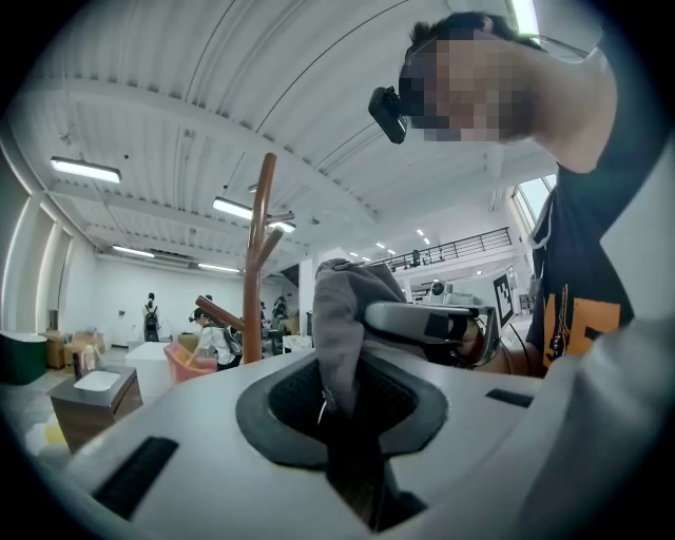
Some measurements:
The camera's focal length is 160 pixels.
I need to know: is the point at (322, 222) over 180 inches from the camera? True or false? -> false
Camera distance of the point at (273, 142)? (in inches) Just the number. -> 50.4
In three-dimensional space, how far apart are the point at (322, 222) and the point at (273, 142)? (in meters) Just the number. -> 1.690
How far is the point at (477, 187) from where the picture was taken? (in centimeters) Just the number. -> 167.7
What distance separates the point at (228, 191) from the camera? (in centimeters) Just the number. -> 181.5
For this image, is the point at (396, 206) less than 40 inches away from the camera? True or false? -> false
